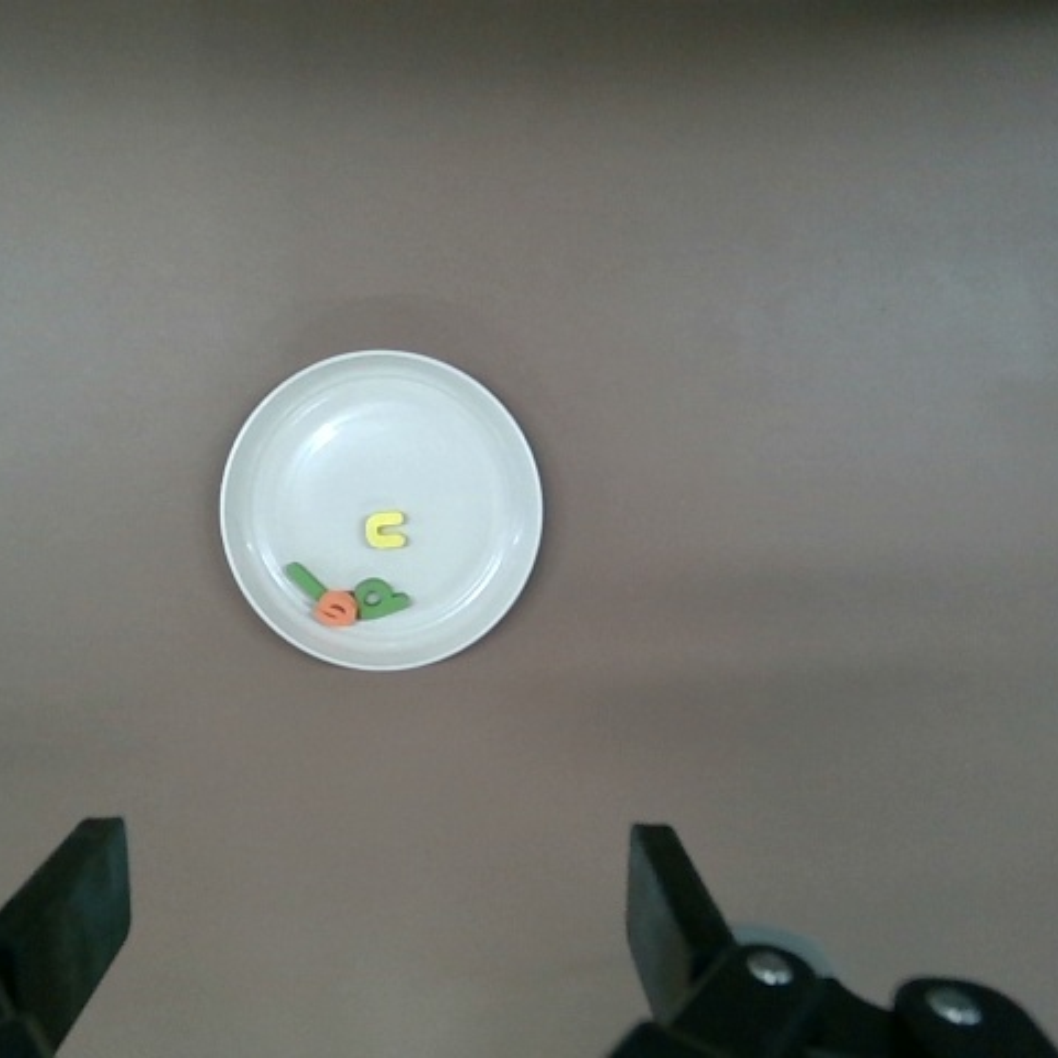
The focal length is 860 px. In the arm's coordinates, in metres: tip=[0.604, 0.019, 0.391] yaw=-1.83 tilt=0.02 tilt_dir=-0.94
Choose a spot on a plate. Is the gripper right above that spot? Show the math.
Plate: pixel (384, 468)
Going straight down, the gripper lands at: (411, 565)
Gap right in the image ≈ -0.016 m
Gap up in the image ≈ 0.063 m
Image right, in the arm's axes = (cos(yaw), sin(yaw)) = (cos(-1.83), sin(-1.83)) = (-0.256, -0.967)
Image up, in the arm's axes = (-sin(yaw), cos(yaw)) = (0.967, -0.256)
Move = gap right × image right + gap up × image up = -0.016 × (-0.256, -0.967) + 0.063 × (0.967, -0.256) = (0.065, -0.001) m
New position = tip + move = (0.604, 0.019) + (0.065, -0.001) = (0.669, 0.018) m
Distance to move = √(0.065² + (-0.001)²) = 0.065 m
Lined up (within 0.02 m)? 0.065 ≥ 0.02, so no
